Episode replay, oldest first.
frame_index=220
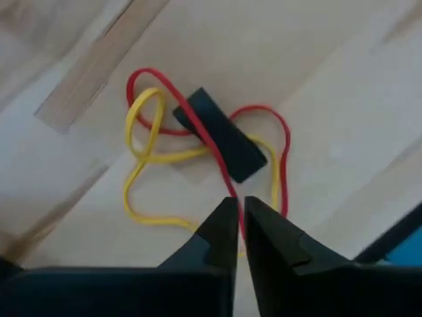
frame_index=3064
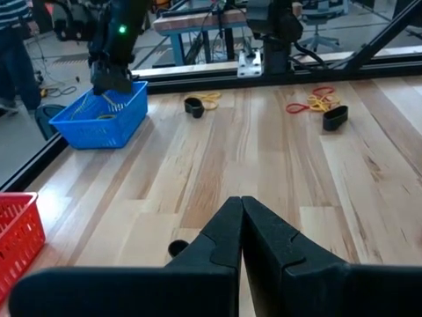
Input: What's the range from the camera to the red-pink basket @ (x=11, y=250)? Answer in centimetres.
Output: Roughly 26 cm.
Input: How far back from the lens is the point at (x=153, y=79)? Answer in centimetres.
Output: Roughly 68 cm.
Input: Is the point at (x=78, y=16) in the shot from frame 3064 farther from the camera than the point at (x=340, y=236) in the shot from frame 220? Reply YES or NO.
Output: YES.
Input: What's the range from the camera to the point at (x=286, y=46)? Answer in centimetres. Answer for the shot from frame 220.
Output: Roughly 15 cm.
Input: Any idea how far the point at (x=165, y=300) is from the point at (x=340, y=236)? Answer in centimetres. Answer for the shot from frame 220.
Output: Roughly 21 cm.
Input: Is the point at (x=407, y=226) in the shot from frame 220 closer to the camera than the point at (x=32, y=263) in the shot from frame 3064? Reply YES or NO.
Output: YES.
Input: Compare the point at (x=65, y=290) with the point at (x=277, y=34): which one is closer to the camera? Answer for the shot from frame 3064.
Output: The point at (x=65, y=290).
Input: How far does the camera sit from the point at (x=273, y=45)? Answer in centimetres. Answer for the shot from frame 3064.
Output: Roughly 55 cm.
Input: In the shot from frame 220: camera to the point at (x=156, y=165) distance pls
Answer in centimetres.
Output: Roughly 16 cm.
